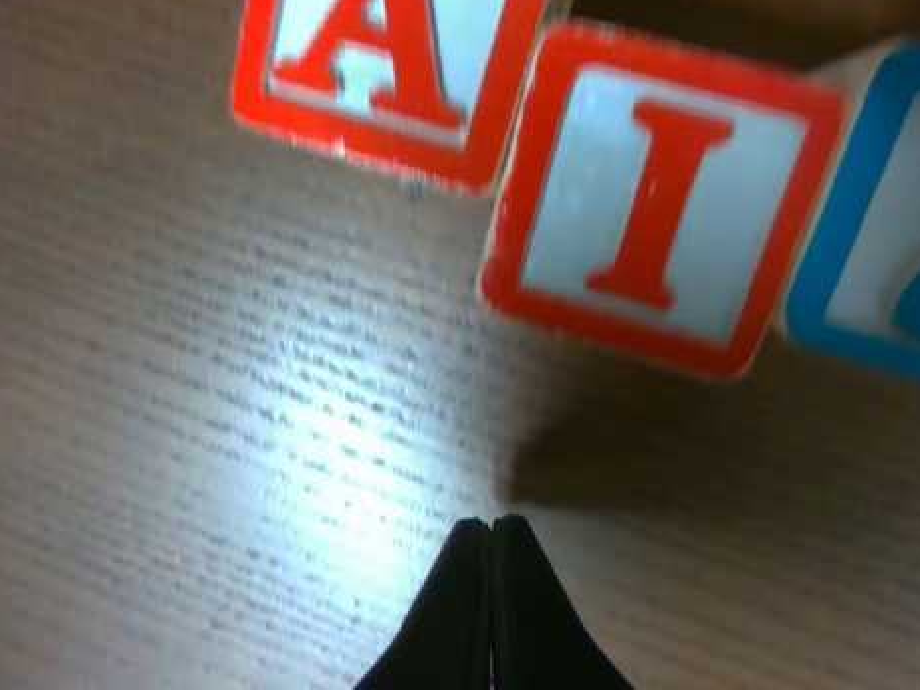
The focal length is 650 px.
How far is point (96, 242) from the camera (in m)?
0.11
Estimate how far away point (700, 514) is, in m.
0.10
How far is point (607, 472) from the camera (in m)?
0.10
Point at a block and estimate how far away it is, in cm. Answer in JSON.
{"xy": [675, 145], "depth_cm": 6.2}
